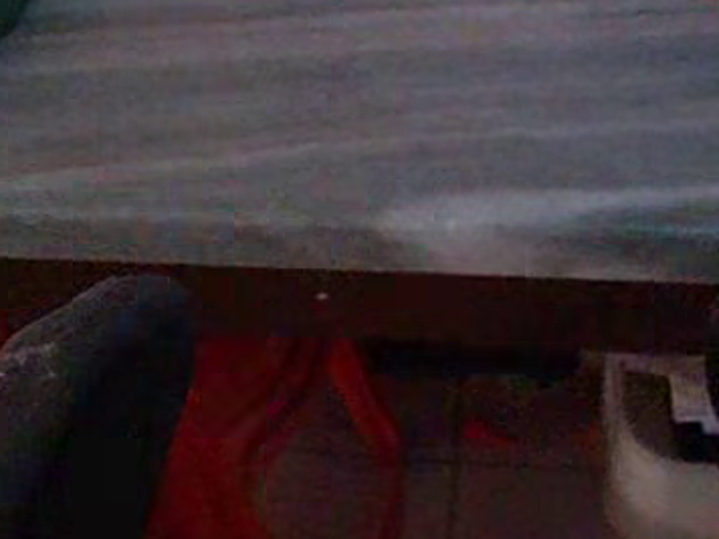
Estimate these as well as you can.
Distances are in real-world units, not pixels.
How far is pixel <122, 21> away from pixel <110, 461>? 0.176 meters.
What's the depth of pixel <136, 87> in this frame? 0.204 meters.
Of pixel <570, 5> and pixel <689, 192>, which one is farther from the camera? Pixel <570, 5>.
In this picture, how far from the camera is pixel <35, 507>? 0.063 meters.
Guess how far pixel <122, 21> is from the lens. 0.226 meters.
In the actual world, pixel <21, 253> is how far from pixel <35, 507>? 0.136 meters.
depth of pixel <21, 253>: 0.187 meters.
